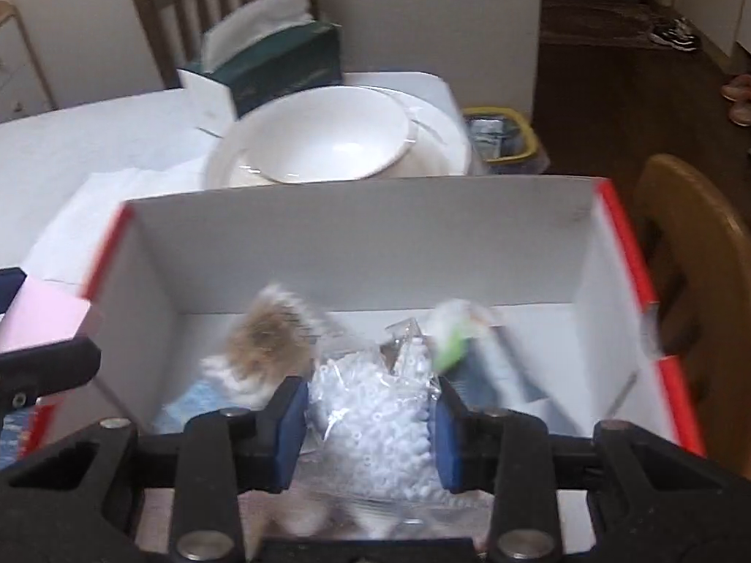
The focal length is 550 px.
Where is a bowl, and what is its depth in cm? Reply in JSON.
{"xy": [336, 132], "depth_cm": 38.6}
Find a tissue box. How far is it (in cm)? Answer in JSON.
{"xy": [300, 56], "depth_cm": 50.2}
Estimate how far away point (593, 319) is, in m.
0.299
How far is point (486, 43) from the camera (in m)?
1.215
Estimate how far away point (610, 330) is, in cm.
26.3
